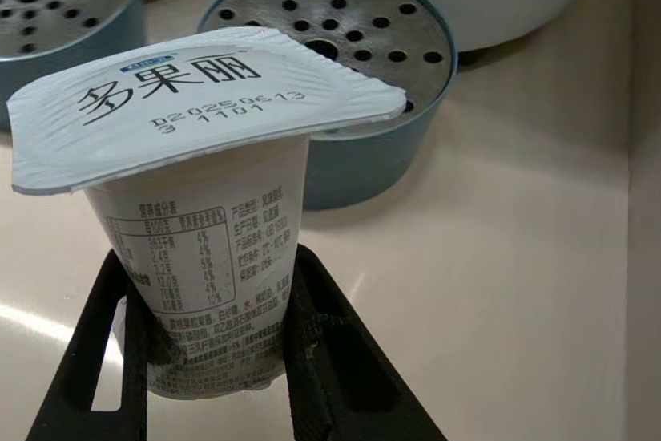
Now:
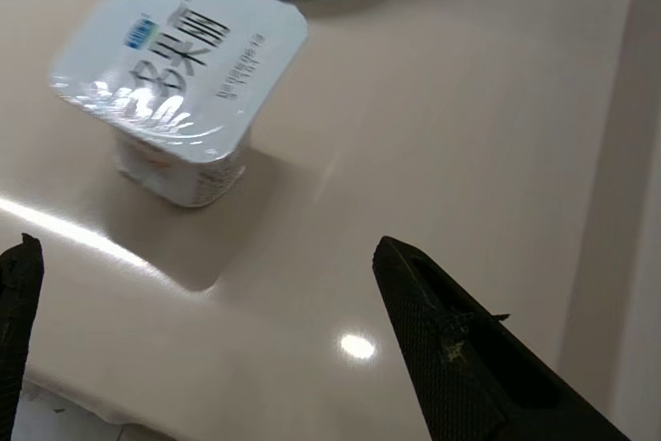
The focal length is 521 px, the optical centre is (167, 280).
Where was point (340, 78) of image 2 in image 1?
[352, 287]
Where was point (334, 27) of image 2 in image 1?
[343, 237]
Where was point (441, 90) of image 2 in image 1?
[449, 297]
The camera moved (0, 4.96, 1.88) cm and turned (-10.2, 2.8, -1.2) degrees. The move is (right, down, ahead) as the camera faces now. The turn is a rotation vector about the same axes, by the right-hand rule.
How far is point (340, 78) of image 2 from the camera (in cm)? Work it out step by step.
Match in image 1: (352, 287)
Lens distortion: small
With the camera's turn undone = (352, 287) rotated by (10.2, -2.8, 1.2) degrees = (327, 198)
Shift in y = 198 - 78 = 120 px
Pixels from centre = 198 - 280 = -82 px
Depth = (focal length · move down - pixels from centre · move ahead) / shift = (521 · 4.96 - (-82) · 1.88) / 120 = (2584.16 - (-154.16)) / 120 = 2738.32 / 120 = 22.8 cm
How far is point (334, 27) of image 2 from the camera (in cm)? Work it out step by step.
Match in image 1: (343, 237)
Lens distortion: small
With the camera's turn undone = (343, 237) rotated by (10.2, -2.8, 1.2) degrees = (322, 146)
Shift in y = 146 - 27 = 119 px
Pixels from centre = 146 - 280 = -134 px
Depth = (focal length · move down - pixels from centre · move ahead) / shift = (521 · 4.96 - (-134) · 1.88) / 119 = (2584.16 - (-251.92)) / 119 = 2836.08 / 119 = 23.8 cm
